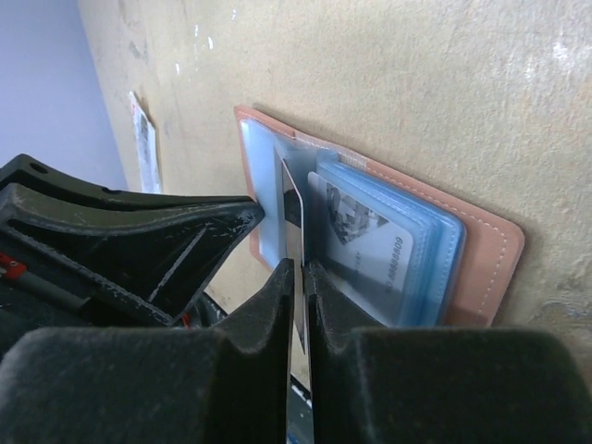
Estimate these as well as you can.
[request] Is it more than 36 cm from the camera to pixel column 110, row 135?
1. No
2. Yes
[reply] 2
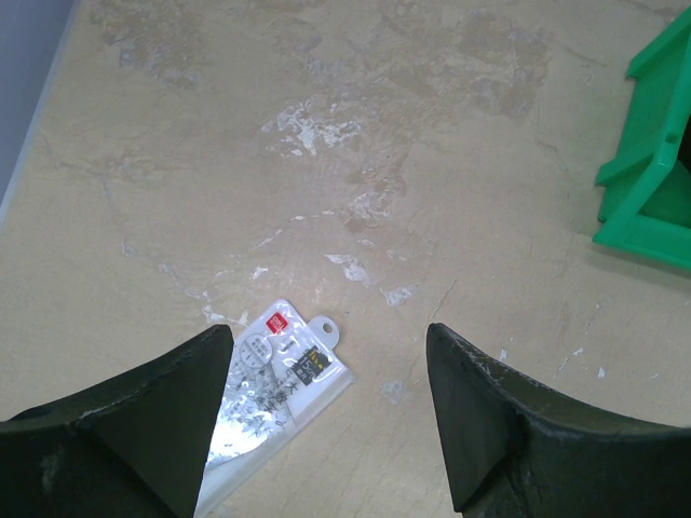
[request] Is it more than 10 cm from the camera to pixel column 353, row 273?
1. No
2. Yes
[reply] 2
